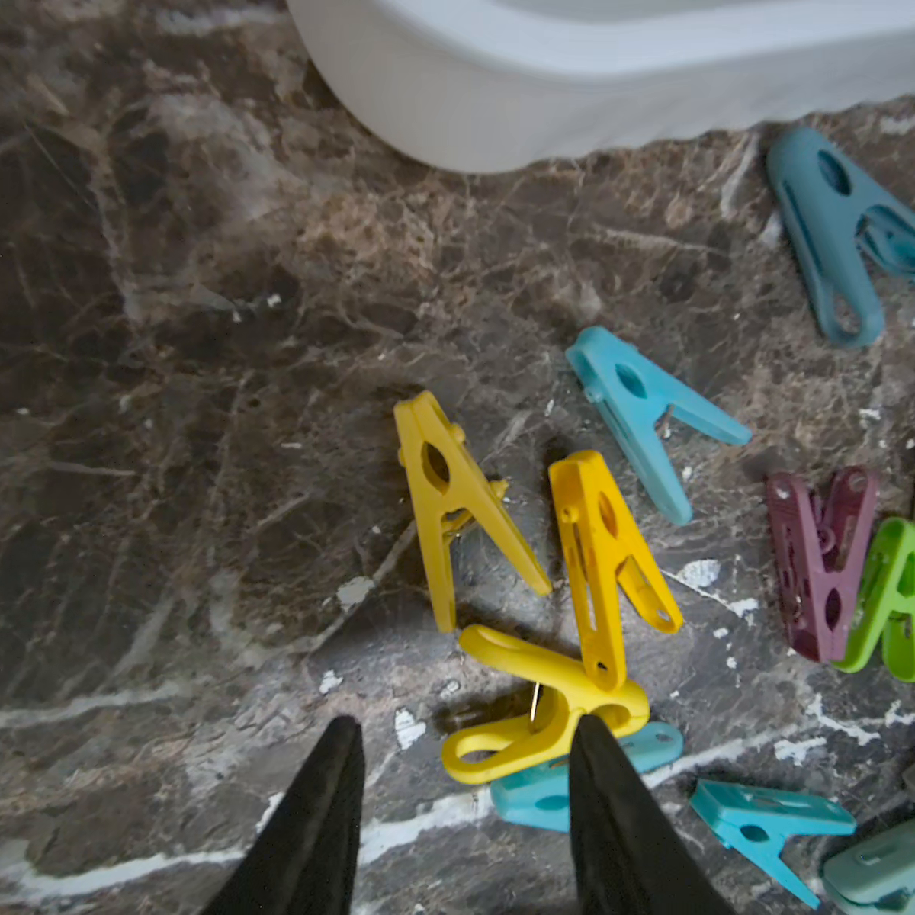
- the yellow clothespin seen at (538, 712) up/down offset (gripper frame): 0.035 m down.
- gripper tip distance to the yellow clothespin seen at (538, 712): 0.053 m.
